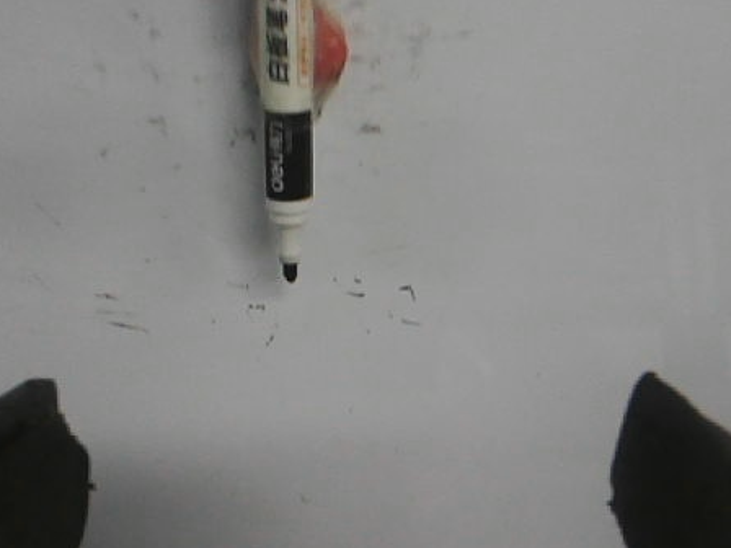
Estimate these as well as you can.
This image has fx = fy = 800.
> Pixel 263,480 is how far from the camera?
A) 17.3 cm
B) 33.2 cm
B)
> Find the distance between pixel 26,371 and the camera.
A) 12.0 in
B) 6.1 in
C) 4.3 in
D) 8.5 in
A)
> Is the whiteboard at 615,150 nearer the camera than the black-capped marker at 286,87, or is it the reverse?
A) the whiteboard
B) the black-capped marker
B)
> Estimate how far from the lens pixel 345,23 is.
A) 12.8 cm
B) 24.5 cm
B)
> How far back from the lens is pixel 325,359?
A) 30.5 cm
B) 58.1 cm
A)
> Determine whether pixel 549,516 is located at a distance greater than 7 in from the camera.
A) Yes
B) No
A)
